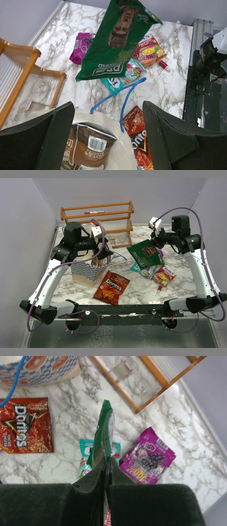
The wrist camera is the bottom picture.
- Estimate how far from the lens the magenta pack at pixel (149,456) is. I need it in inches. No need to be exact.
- Roughly 17 in.
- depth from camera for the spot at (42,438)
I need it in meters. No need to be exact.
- Its depth is about 0.43 m.
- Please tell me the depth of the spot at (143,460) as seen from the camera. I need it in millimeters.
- The camera is 438 mm from the spot at (143,460).
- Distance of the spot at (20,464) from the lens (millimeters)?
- It's 423 mm away.
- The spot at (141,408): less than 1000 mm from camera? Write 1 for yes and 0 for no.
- 1
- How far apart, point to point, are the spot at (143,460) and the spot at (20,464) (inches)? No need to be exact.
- Close to 15 in.
